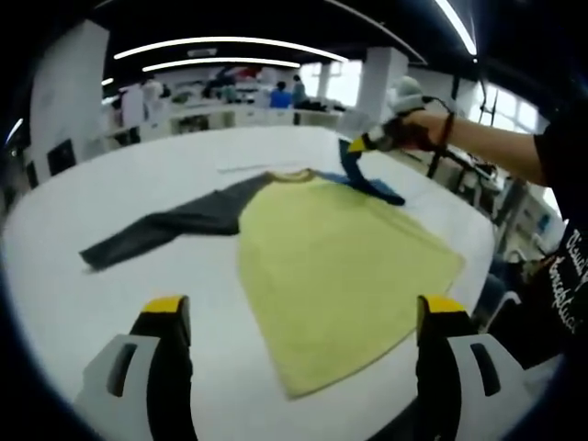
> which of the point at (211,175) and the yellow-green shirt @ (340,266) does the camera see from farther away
The point at (211,175).
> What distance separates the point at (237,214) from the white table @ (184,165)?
32.5 centimeters.
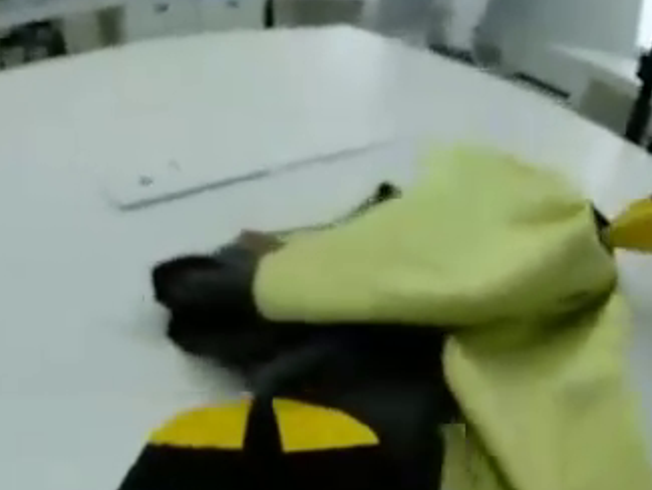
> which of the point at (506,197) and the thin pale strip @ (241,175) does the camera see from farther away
The thin pale strip @ (241,175).
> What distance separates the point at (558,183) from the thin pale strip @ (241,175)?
23.2 centimeters.
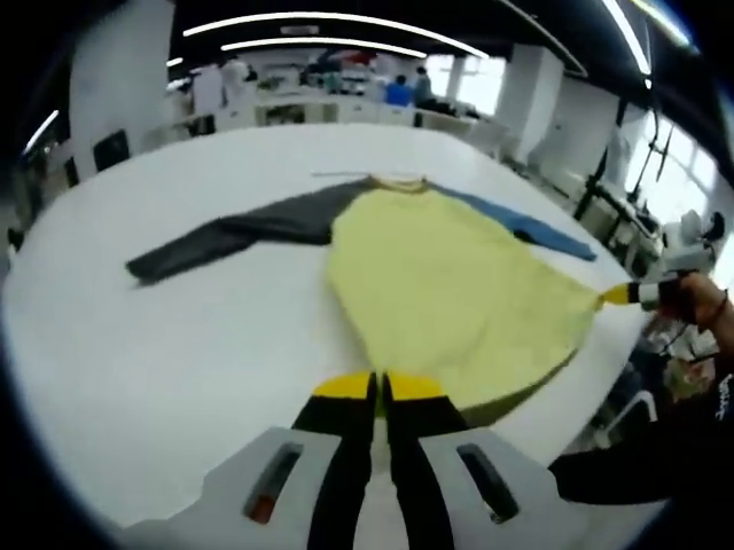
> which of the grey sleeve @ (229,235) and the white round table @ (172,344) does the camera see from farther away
The grey sleeve.
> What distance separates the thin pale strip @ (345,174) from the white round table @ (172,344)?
43.6 centimeters.
